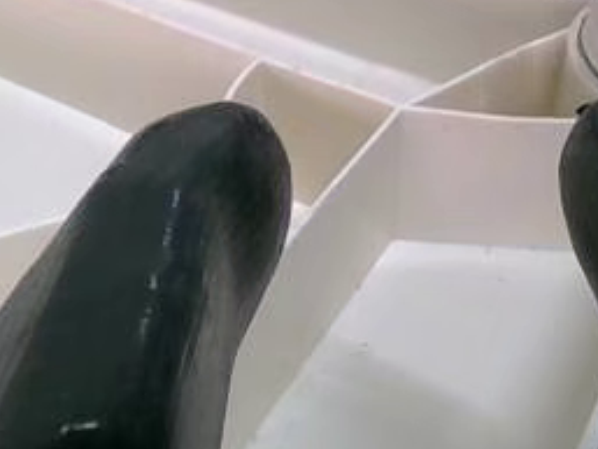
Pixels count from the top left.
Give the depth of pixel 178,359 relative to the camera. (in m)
Its depth is about 0.063 metres.
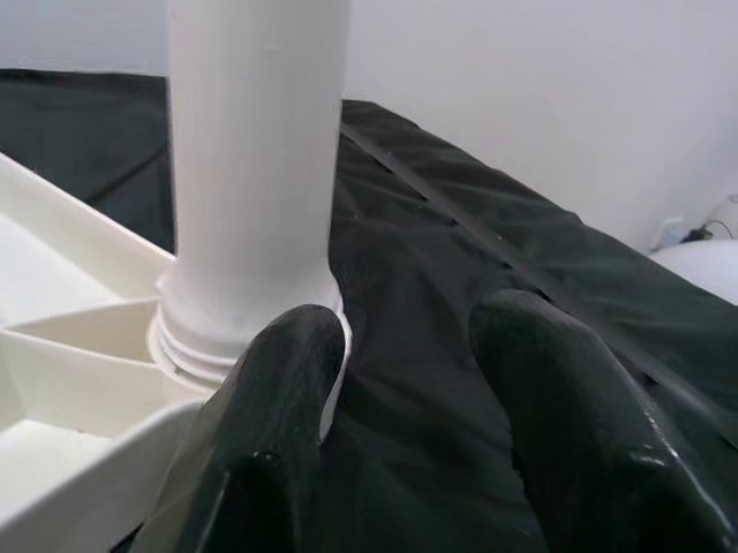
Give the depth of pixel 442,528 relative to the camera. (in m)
Its depth is about 0.116 metres.
